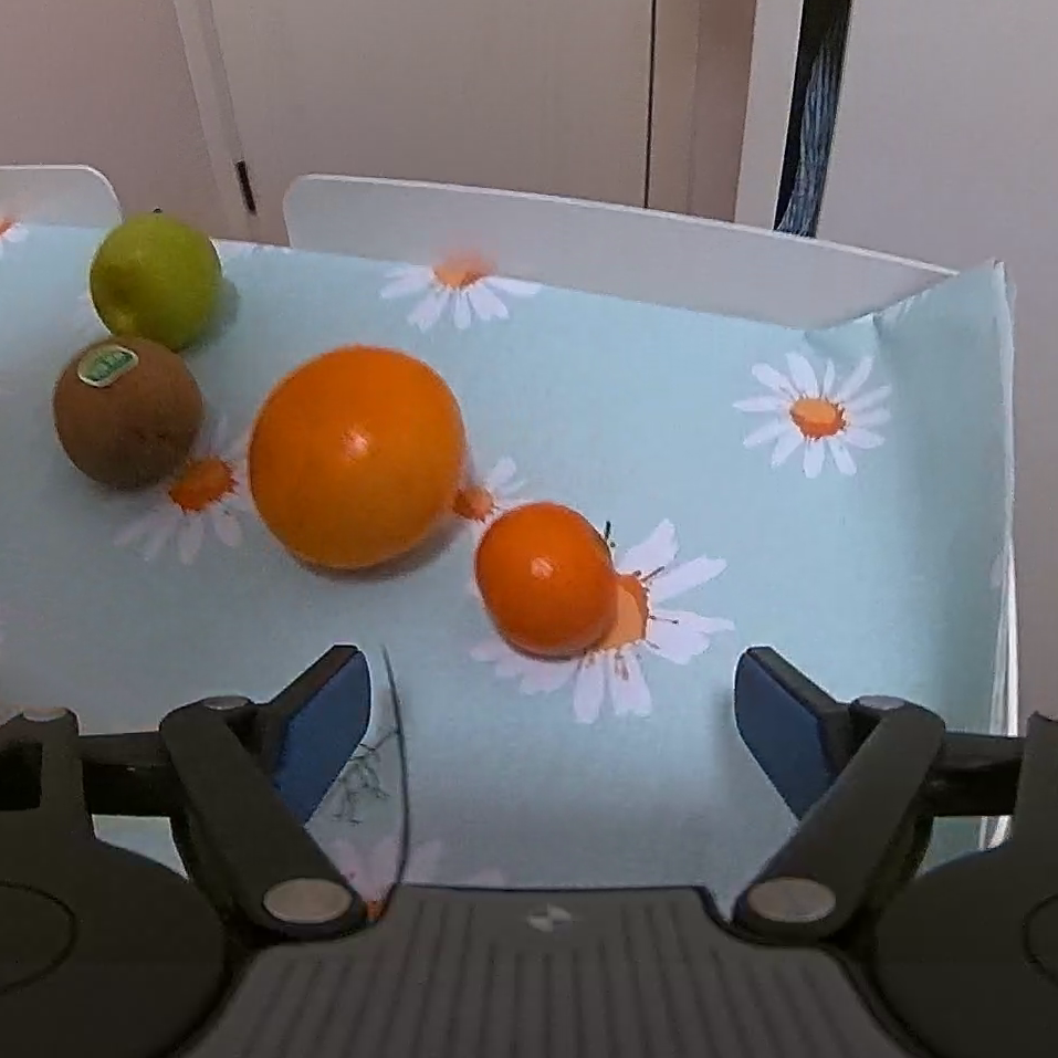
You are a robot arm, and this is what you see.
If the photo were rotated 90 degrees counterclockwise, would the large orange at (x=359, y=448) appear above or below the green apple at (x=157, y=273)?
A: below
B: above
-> B
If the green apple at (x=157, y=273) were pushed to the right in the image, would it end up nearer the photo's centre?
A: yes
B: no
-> A
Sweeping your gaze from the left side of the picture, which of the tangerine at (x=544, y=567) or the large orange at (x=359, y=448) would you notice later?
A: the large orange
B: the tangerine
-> B
